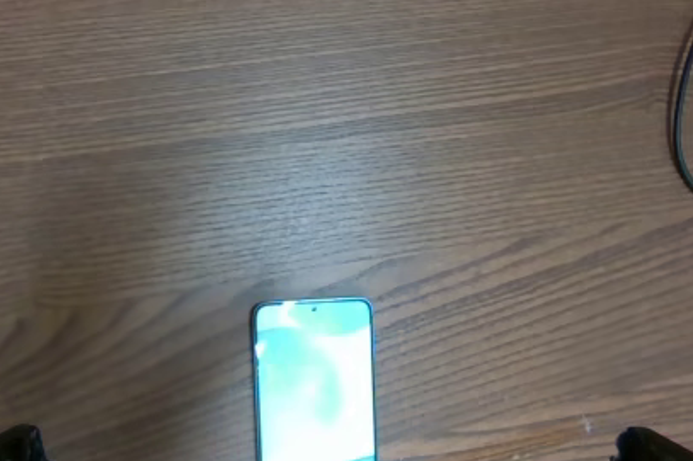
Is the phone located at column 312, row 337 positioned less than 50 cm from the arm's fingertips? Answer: Yes.
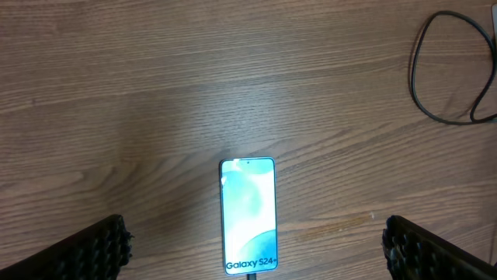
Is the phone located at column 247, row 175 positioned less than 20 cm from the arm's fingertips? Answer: No.
